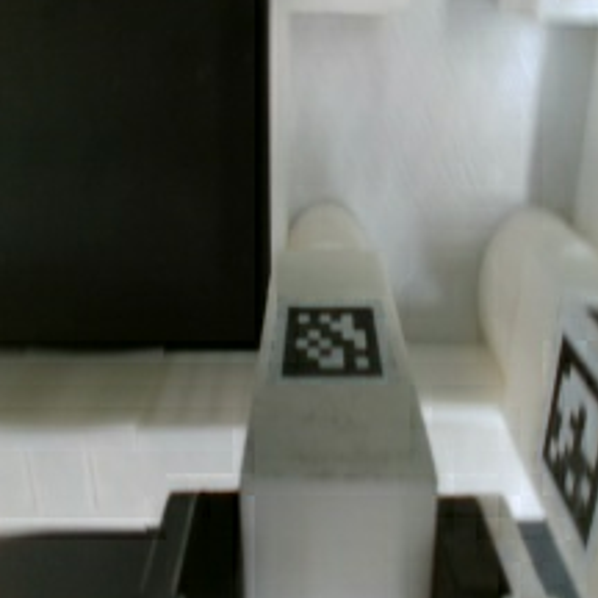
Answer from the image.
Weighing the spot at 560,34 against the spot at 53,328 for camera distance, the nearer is the spot at 560,34.
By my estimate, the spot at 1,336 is 0.16 meters from the camera.
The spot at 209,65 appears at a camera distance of 0.14 meters.
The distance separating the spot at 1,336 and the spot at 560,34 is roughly 0.20 meters.
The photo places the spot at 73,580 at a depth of 0.19 meters.
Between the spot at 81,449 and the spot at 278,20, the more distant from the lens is the spot at 81,449.
